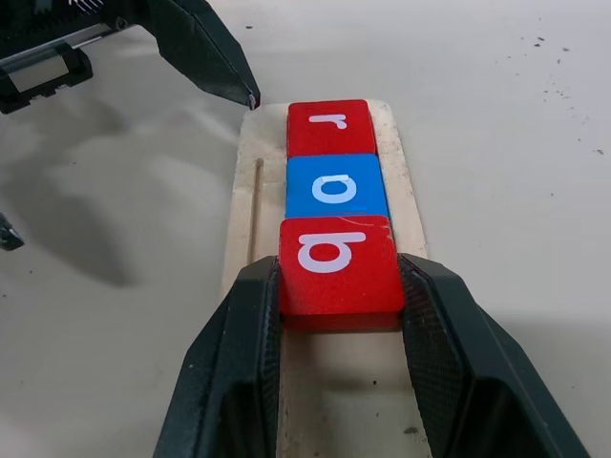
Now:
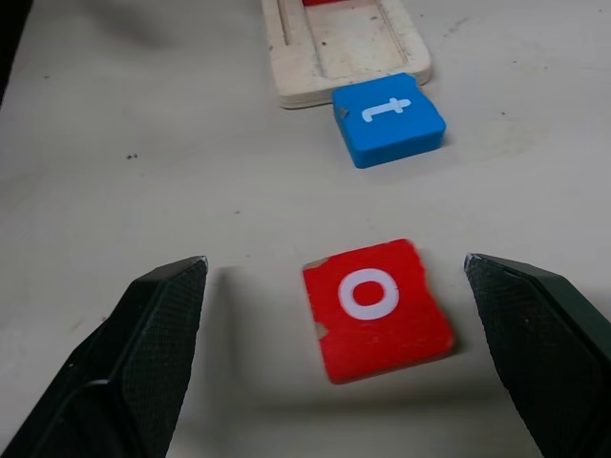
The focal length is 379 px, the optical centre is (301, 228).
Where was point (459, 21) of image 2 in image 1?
hidden
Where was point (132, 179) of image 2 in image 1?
out of view
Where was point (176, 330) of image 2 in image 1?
on the gripper
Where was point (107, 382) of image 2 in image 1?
on the gripper
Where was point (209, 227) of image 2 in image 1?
out of view
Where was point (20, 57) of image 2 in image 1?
out of view
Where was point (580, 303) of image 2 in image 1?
on the gripper
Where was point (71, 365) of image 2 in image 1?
on the gripper
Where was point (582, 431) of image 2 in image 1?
on the gripper
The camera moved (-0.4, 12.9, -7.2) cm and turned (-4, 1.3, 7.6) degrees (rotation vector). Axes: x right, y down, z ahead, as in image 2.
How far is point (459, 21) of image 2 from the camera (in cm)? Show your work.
Match in image 1: hidden, so can't triangulate
Depth ≈ 16.9 cm
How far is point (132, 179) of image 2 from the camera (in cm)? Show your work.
Match in image 1: out of view, so can't triangulate
Depth ≈ 14.2 cm
